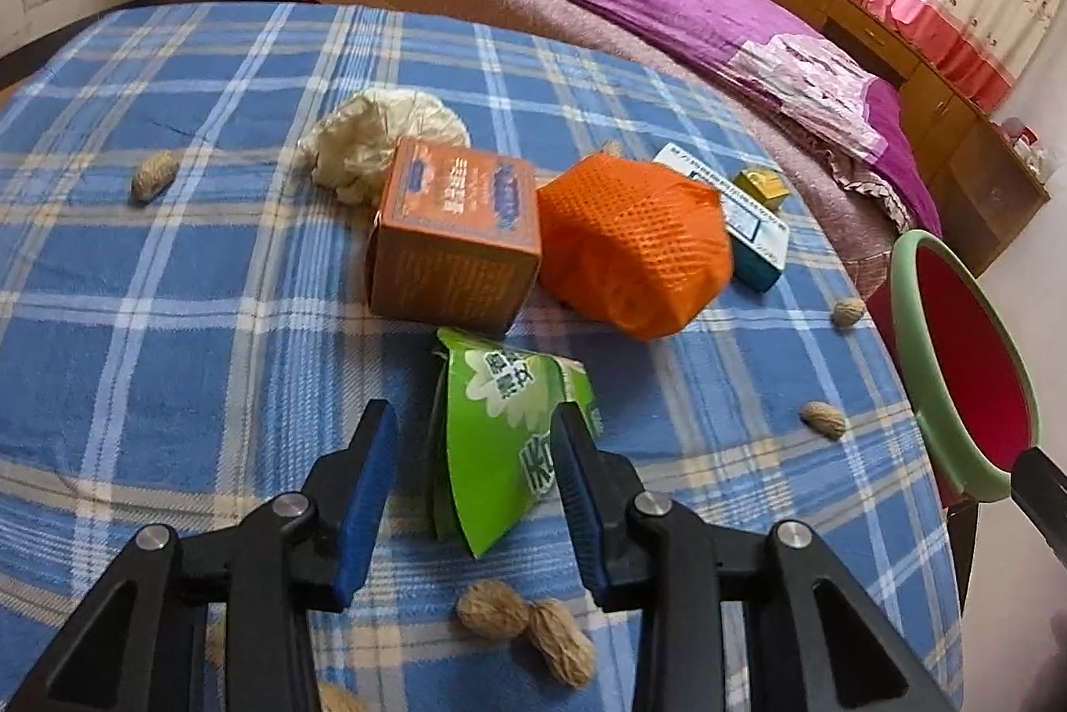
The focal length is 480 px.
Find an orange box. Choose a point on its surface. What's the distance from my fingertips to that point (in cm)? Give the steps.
Where the fingertips would meet: pixel (479, 415), depth ≈ 13.1 cm
Orange box: pixel (455, 235), depth ≈ 13.3 cm
Ahead = object depth - fingertip depth = 13.3 - 13.1 = 0.2 cm
Right of the fingertips ≈ -0.7 cm
Down from the fingertips ≈ -5.0 cm
Straight-line distance = √(ahead² + right² + down²) = √(0.2² + (-0.7)² + (-5.0)²) = 5.1 cm
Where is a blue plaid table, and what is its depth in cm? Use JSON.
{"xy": [95, 320], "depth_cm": 13.0}
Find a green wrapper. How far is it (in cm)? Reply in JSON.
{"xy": [509, 437], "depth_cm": 12.0}
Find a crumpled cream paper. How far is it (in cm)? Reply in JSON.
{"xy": [376, 139], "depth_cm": 17.1}
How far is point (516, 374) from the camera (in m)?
0.128
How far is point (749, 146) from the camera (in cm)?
33.7
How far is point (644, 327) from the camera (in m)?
0.142
